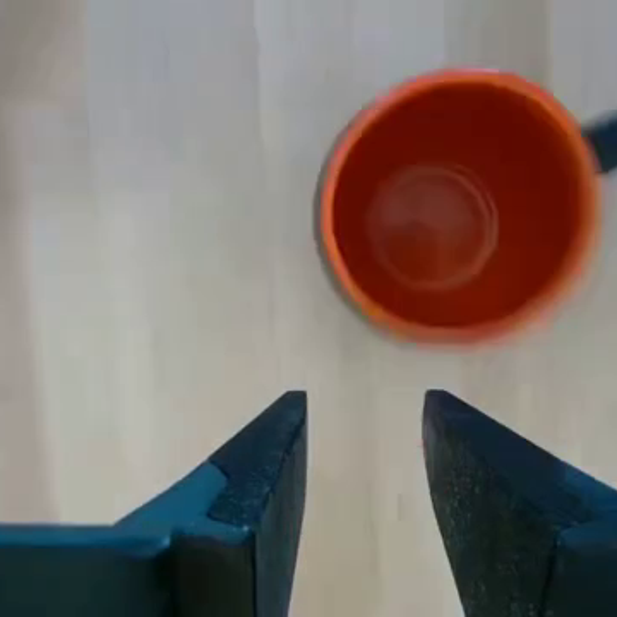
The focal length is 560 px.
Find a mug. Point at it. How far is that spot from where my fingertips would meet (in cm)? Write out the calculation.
Where the fingertips would meet: at (363, 411), depth ~ 11.0 cm
Mug: at (461, 185), depth ~ 27.0 cm
Forward = object depth - fingertip depth = 27.0 - 11.0 = 16.0 cm
Right of the fingertips ~ 6.3 cm
Down from the fingertips ~ -8.2 cm
Straight-line distance = sqrt(forward**2 + right**2 + down**2) = sqrt(16.0**2 + 6.3**2 + (-8.2)**2) = 19.1 cm
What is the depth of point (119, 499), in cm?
31.8
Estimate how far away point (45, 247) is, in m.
0.306
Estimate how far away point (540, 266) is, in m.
0.199
